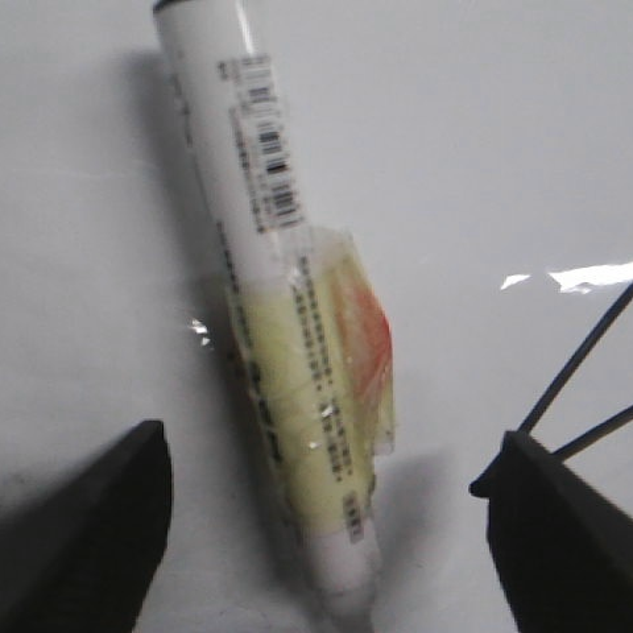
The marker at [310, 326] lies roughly 3 cm from the fingertips.
